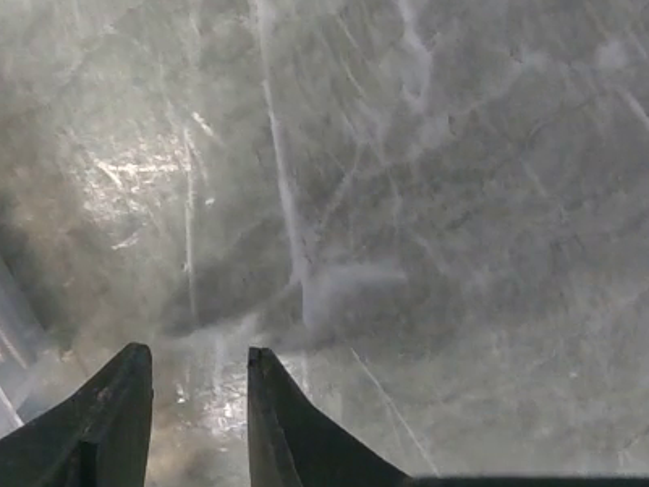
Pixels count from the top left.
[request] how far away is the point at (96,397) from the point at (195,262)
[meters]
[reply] Somewhere around 0.05 meters.
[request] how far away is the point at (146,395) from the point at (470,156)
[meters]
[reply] Somewhere around 0.08 meters.
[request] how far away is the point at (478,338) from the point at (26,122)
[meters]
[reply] Somewhere around 0.11 meters.
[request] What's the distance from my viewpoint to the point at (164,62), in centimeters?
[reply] 14 centimeters.
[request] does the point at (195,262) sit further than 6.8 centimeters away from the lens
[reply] yes
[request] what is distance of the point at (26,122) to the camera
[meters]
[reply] 0.14 meters, roughly.
